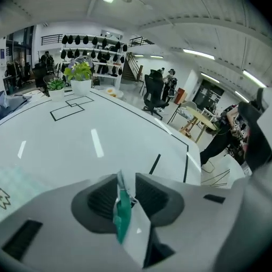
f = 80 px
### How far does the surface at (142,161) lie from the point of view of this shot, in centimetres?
16.4 centimetres

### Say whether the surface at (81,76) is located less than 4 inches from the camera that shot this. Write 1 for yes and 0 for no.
0

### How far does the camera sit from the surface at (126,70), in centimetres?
496.1 centimetres

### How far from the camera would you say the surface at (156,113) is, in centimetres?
206.0 centimetres

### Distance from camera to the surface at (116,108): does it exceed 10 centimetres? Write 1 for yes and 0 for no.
1

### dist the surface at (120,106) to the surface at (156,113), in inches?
75.3 inches

